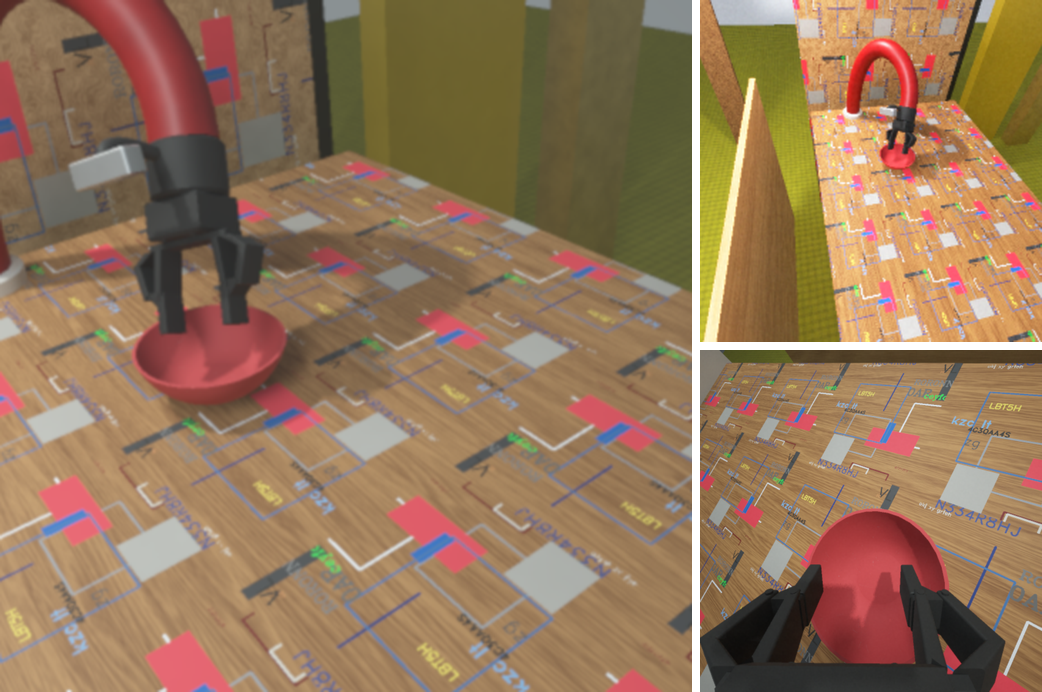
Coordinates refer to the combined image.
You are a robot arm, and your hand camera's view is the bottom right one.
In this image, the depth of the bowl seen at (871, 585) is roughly 0.19 m.
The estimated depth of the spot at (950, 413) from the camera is 0.21 m.
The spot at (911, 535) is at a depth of 0.17 m.
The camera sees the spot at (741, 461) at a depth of 0.35 m.
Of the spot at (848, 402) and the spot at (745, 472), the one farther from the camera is the spot at (745, 472).
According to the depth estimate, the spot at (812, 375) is 0.34 m from the camera.
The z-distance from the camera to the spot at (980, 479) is 0.18 m.
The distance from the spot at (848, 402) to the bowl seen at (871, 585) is 0.30 m.
